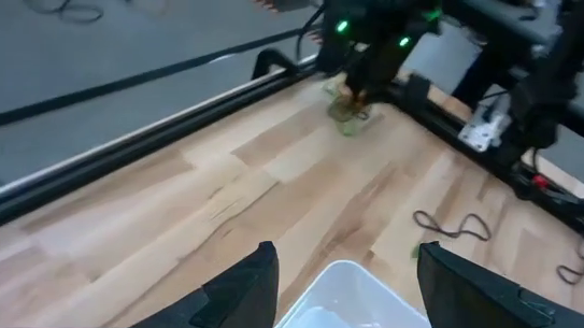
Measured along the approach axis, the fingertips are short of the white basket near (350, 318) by 18.9 centimetres.
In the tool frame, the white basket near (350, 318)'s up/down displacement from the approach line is 17.8 centimetres down.
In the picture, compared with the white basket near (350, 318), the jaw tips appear higher.
